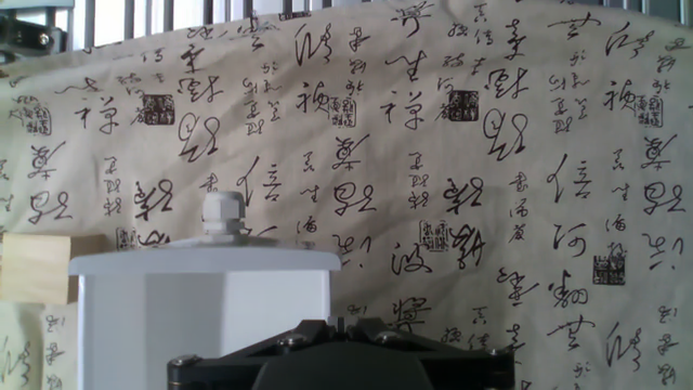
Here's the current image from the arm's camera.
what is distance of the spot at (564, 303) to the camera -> 48.1 cm
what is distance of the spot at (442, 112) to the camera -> 48.6 cm
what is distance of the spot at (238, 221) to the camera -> 32.5 cm
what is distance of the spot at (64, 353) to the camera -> 47.8 cm
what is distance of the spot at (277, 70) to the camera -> 45.8 cm
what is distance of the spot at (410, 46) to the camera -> 45.9 cm
